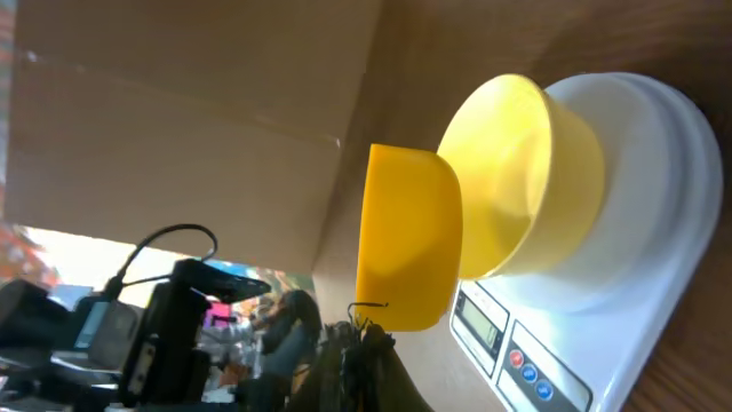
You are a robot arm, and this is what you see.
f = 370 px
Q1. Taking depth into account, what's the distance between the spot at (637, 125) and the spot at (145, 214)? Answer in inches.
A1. 40.9 inches

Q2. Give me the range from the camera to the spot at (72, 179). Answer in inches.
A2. 35.1 inches

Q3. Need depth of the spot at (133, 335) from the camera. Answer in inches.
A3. 11.2 inches

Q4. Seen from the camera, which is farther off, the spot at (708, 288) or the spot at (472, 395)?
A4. The spot at (472, 395)

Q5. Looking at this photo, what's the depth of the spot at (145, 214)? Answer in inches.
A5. 37.4 inches

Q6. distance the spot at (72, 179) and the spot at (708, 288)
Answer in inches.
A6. 44.5 inches

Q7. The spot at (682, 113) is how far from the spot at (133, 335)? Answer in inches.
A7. 14.8 inches

